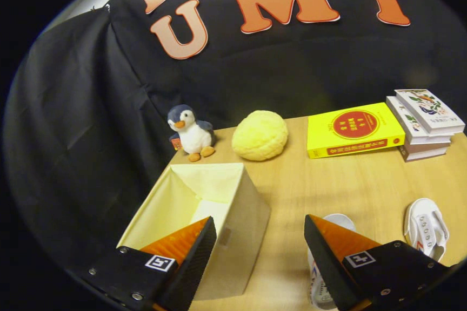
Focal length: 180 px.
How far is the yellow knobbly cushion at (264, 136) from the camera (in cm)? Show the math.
Physical size ~ 14.8 cm
Edges: (235, 129), (286, 142)
Size in the image = sqrt((286 - 235)**2 + (142 - 129)**2) = 53 px
Distance = focal length * physical size / size in the image = 180 * 14.8 / 53 = 50.3 cm
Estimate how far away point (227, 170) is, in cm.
29.6
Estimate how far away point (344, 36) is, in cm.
43.2
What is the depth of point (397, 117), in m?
0.398
